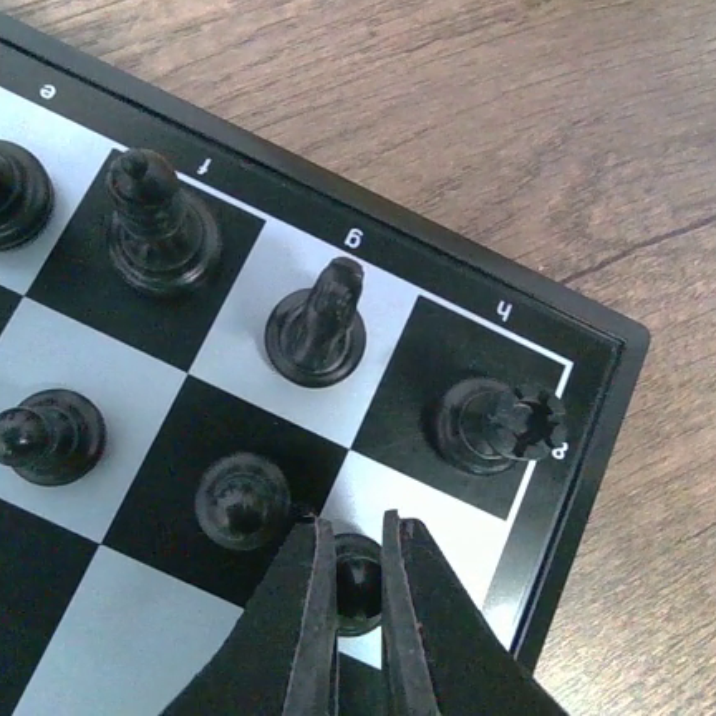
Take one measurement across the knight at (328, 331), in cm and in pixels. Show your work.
Physical size: about 1.7 cm
Endpoints: (297, 292), (355, 366)
Apparent size = sqrt((355 - 297)^2 + (366 - 292)^2) = 94 px
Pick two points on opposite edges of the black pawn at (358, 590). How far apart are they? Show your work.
Physical size: about 1.6 cm
Endpoints: (358, 534), (358, 635)
Apparent size = 635 - 534 = 101 px
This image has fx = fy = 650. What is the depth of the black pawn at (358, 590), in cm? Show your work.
Distance = focal length * physical size / apparent size = 650 * 1.6 / 101 = 10.3 cm
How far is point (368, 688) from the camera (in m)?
0.11
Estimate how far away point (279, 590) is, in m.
0.07
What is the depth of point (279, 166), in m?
0.12
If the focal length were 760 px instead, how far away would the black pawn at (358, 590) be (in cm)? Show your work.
Distance = focal length * physical size / apparent size = 760 * 1.6 / 101 = 12.0 cm
